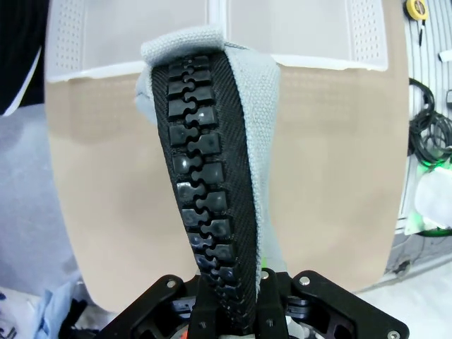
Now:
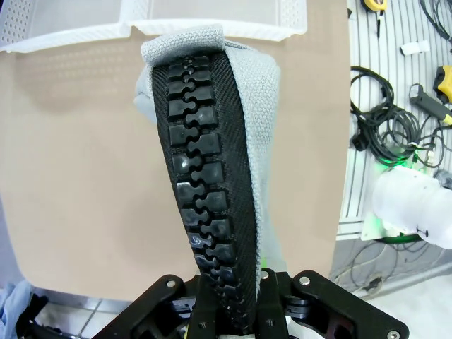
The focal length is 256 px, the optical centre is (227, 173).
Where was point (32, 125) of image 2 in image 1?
[104, 158]
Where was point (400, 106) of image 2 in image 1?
[438, 111]
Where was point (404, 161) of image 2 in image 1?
[442, 163]
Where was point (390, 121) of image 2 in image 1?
[431, 125]
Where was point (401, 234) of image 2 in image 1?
[438, 228]
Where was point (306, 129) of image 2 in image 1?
[376, 150]
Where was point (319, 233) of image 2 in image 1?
[381, 237]
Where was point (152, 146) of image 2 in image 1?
hidden
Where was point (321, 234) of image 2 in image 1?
[382, 238]
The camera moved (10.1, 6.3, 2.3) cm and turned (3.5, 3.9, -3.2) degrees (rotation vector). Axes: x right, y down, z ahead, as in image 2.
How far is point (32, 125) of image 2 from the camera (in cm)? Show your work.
In image 1: (104, 158)
Lens distortion: too large to triangulate
Depth ≈ 31.4 cm
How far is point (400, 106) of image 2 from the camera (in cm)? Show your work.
In image 1: (438, 111)
Lens distortion: too large to triangulate
Depth ≈ 51.6 cm
